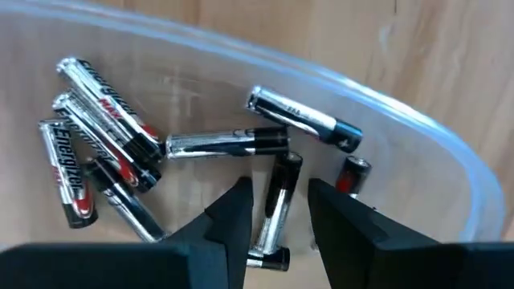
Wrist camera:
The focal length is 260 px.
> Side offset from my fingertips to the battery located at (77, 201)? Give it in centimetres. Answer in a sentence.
The side offset from the fingertips to the battery located at (77, 201) works out to 7.8 centimetres left.
